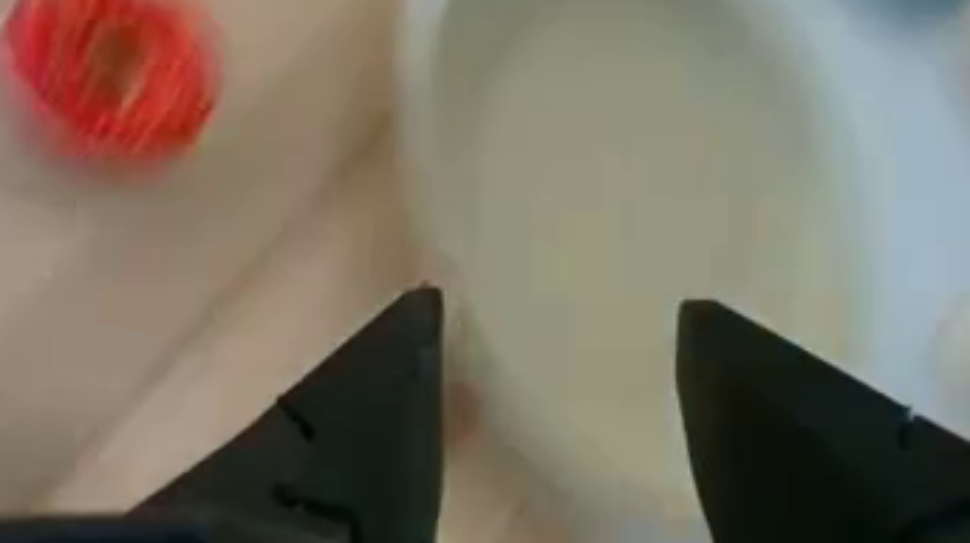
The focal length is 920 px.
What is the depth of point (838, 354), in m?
0.305
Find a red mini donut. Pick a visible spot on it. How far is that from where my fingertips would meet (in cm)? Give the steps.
Where the fingertips would meet: pixel (576, 338), depth ≈ 11.0 cm
Red mini donut: pixel (108, 63), depth ≈ 19.6 cm
Forward = object depth - fingertip depth = 19.6 - 11.0 = 8.6 cm
Right of the fingertips ≈ -9.2 cm
Down from the fingertips ≈ -4.4 cm
Total distance = sqrt(forward^2 + right^2 + down^2) = sqrt(8.6^2 + (-9.2)^2 + (-4.4)^2) = 13.3 cm
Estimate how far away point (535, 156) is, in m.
0.251
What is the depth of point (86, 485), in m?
0.181
